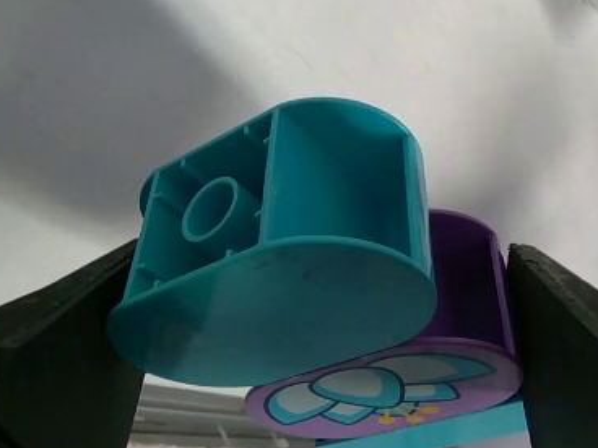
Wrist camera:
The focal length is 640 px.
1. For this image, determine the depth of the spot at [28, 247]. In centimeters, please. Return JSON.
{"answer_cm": 21.0}
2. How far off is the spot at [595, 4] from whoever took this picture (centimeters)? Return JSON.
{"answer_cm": 26.8}
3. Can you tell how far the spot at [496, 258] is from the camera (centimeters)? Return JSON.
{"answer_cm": 12.9}
